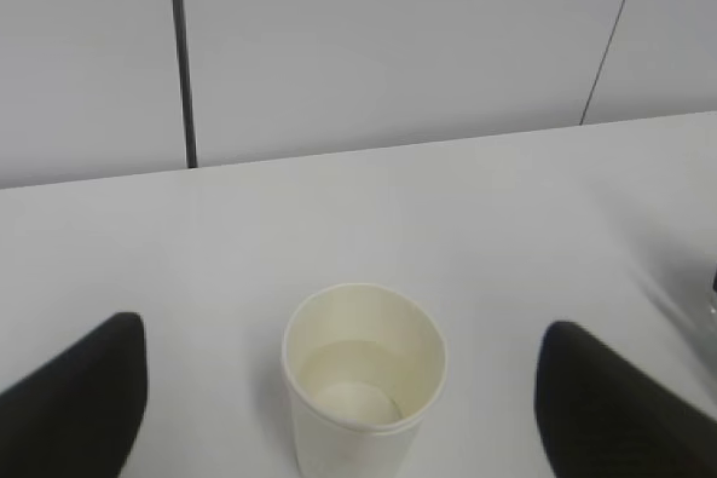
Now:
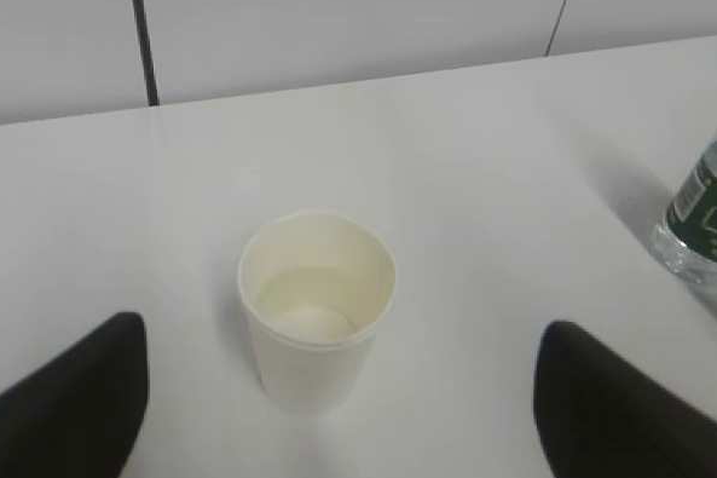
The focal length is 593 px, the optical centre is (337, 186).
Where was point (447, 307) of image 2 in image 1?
[492, 387]
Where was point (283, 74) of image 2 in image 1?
[319, 138]
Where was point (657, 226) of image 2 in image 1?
[709, 307]
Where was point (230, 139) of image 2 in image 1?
[266, 202]
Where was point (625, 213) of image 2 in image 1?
[673, 290]
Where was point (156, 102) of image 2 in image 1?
[195, 164]
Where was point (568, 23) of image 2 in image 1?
[603, 93]
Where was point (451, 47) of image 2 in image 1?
[486, 115]
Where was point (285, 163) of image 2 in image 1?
[322, 228]
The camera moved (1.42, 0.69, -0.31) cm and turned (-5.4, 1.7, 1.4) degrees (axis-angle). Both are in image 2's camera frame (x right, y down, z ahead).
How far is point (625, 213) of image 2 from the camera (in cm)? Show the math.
Match in image 1: (673, 290)
Lens distortion: small
Without the rotation = (673, 290) rotated by (5.4, -1.7, -1.4) degrees = (648, 224)
Parallax in x = 648 - 625 = 23 px
Pixels from centre = 648 - 337 = 311 px
Depth = (focal length * move right - pixels from centre * move ahead) / parallax = (593 * 1.42 - 311 * (-0.31)) / 23 = (842.06 - (-96.41)) / 23 = 938.47 / 23 = 40.8 cm
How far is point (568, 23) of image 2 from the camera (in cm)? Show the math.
Match in image 1: (603, 93)
Lens distortion: small
Without the rotation = (603, 93) rotated by (5.4, -1.7, -1.4) degrees = (584, 30)
Parallax in x = 584 - 568 = 16 px
Pixels from centre = 584 - 337 = 247 px
Depth = (focal length * move right - pixels from centre * move ahead) / parallax = (593 * 1.42 - 247 * (-0.31)) / 16 = (842.06 - (-76.57)) / 16 = 918.63 / 16 = 57.4 cm
